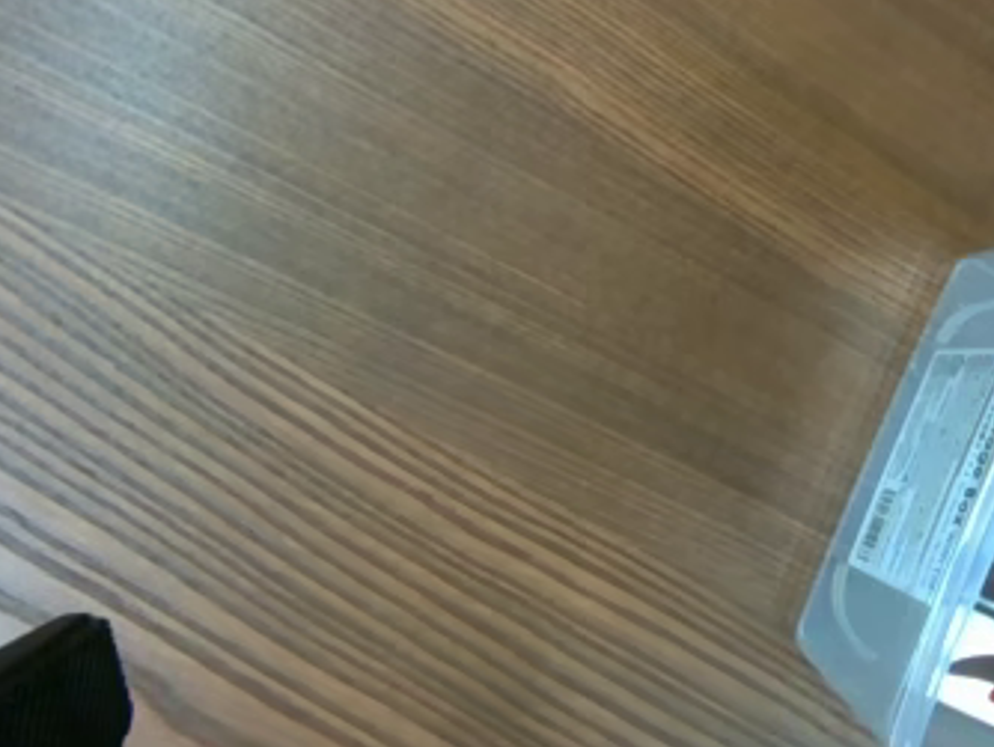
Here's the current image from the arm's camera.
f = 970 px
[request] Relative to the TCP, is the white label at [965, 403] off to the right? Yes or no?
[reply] yes
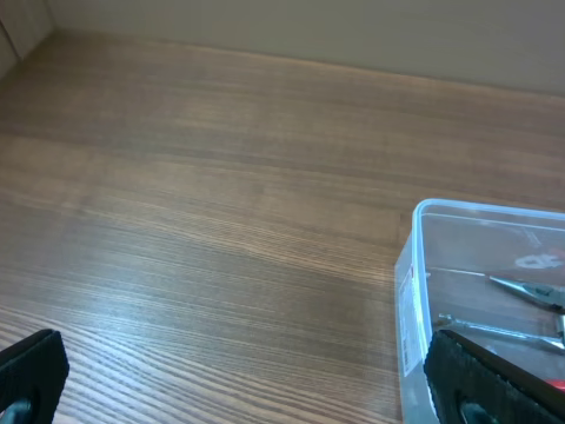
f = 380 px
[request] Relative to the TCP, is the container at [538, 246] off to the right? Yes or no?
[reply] yes
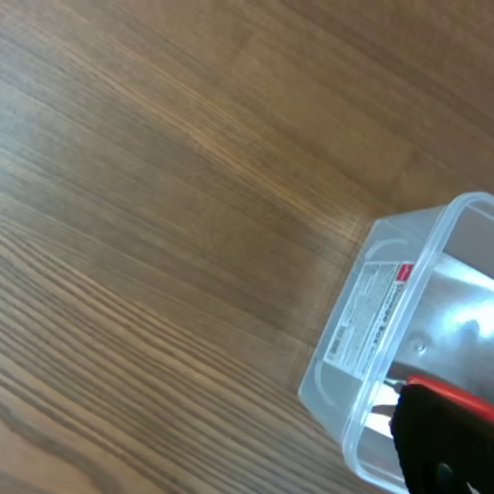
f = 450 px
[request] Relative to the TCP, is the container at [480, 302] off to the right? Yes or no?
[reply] yes
